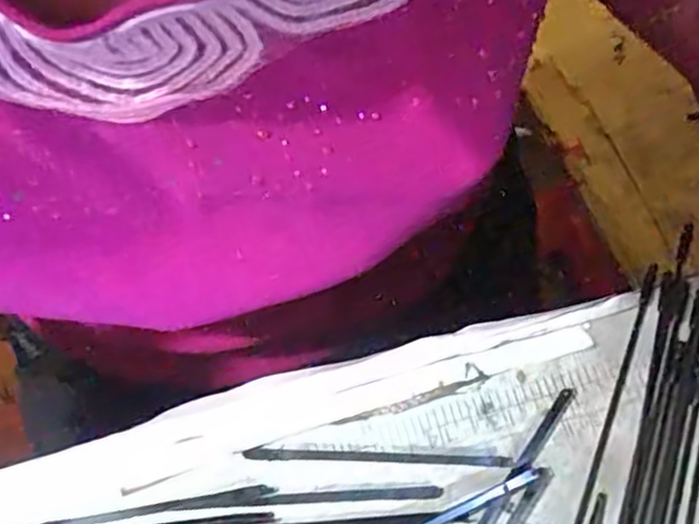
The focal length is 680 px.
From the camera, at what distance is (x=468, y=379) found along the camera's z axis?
0.848 ft

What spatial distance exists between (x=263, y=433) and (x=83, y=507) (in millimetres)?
76

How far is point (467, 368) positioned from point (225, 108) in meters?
0.130

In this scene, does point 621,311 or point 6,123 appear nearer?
point 6,123

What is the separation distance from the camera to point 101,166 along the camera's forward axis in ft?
0.794

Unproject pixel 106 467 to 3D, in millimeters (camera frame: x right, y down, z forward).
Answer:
(-95, 81, 273)

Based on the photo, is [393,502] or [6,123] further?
[393,502]

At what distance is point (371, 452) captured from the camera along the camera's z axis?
26.0cm

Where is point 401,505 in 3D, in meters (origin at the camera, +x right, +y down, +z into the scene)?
(0.019, 0.090, 0.251)

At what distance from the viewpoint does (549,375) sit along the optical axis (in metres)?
0.258

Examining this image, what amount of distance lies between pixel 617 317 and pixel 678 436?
48mm

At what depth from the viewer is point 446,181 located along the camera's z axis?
252 millimetres

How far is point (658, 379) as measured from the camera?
0.251 metres

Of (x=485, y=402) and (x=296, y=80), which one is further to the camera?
(x=485, y=402)

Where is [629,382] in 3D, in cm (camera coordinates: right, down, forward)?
(10.5, 4.5, 25.1)

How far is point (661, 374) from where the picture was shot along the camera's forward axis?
0.252 metres

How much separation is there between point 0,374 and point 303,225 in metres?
0.564

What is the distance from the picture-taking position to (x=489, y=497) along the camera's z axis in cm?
24.7

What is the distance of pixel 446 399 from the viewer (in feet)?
0.858
